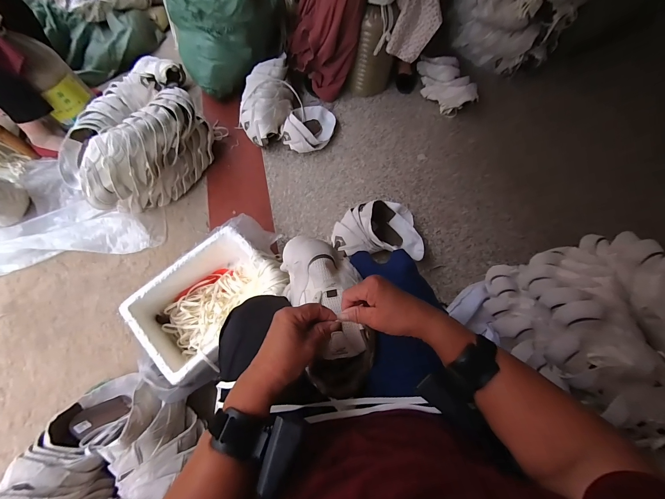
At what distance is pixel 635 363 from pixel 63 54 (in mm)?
2310

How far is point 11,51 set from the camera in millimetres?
894

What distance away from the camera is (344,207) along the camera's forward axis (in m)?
1.040

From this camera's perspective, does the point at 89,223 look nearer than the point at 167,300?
No

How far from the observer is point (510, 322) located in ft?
2.494

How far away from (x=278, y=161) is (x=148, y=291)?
25.52 inches

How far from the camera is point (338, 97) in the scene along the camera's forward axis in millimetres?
1269

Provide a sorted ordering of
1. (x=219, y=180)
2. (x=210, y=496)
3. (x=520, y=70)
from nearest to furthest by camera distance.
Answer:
1. (x=210, y=496)
2. (x=219, y=180)
3. (x=520, y=70)

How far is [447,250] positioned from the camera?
981 millimetres

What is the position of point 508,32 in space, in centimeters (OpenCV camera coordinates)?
(75.9, -93.5, 123.5)

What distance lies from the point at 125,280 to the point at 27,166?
2.260 feet

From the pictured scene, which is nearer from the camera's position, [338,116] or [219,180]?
[219,180]

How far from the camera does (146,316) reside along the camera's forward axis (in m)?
0.727

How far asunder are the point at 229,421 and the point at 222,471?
4.1cm

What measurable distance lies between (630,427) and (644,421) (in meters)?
0.027

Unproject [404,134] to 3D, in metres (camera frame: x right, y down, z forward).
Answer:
(0.307, -0.488, 1.214)

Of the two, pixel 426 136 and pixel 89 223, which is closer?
pixel 89 223

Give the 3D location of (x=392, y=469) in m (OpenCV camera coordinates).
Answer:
(0.061, 0.220, 0.287)

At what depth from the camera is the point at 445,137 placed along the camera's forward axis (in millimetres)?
1207

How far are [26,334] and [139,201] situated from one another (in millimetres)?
531

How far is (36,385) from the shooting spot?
0.825 metres

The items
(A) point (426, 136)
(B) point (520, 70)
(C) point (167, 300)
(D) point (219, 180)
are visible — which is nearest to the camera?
(C) point (167, 300)

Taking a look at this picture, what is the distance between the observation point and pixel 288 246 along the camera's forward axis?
0.494m
